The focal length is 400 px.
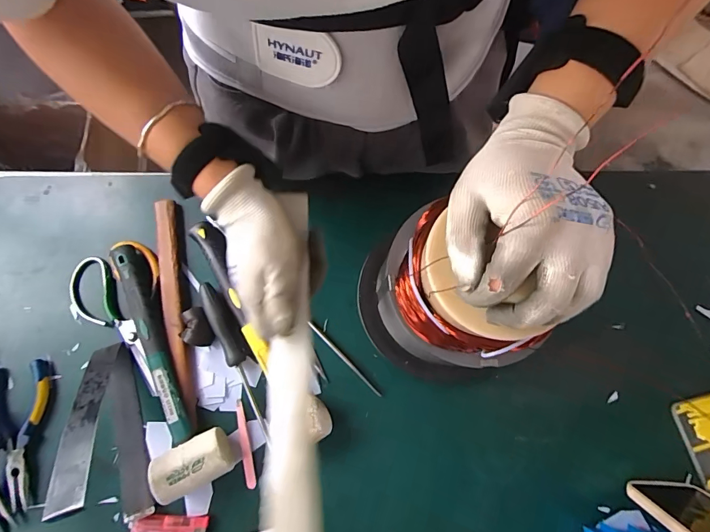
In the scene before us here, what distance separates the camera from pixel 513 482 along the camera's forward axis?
458 millimetres

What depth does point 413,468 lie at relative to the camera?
1.510 ft

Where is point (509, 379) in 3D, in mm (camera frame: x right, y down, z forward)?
(184, 136, 490)

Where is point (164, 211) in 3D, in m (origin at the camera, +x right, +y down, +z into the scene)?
(-0.244, -0.071, 0.505)

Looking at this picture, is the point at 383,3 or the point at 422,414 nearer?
the point at 383,3

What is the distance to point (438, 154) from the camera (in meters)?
0.407

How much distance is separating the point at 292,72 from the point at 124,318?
347 millimetres

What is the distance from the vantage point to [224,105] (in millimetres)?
390

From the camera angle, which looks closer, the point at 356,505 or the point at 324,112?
the point at 324,112

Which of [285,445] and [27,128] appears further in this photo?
[27,128]

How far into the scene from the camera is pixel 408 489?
1.488ft

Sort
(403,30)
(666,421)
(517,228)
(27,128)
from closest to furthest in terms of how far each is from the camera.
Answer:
(517,228) < (403,30) < (666,421) < (27,128)

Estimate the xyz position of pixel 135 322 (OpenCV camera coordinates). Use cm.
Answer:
(-25.4, 6.5, 45.9)

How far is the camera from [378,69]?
313 millimetres

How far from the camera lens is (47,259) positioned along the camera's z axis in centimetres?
49.5

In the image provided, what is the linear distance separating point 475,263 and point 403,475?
0.319 m

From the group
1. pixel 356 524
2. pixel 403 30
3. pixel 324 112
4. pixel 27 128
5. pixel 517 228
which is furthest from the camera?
pixel 27 128

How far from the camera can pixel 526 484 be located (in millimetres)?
457

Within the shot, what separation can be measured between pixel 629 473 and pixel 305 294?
0.433m

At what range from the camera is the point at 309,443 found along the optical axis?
29.8cm

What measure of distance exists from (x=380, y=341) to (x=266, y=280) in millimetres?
216

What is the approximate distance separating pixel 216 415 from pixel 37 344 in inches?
9.38

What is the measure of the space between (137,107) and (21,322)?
35.0 centimetres
